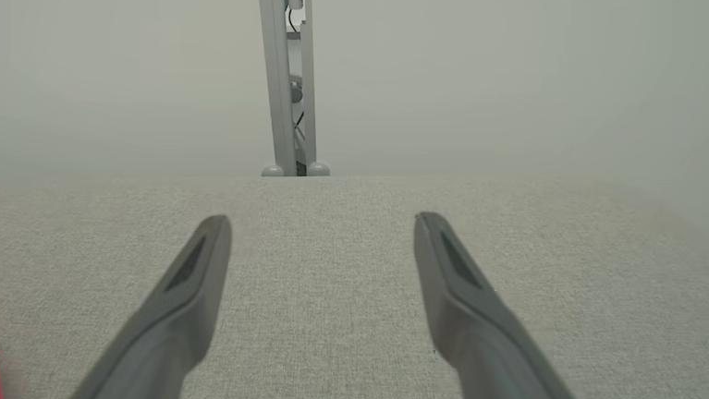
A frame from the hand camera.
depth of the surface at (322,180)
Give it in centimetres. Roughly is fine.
46 centimetres

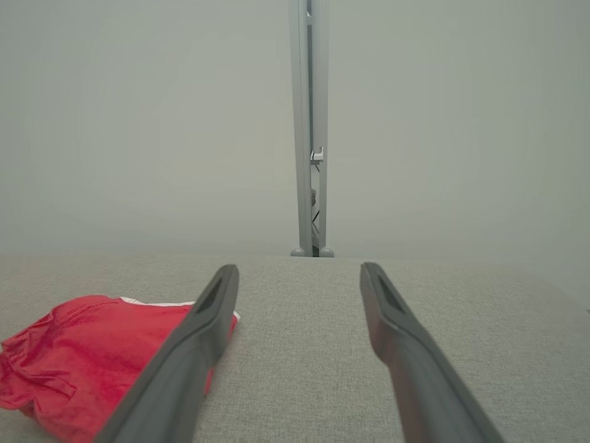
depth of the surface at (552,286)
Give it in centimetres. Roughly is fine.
44 centimetres

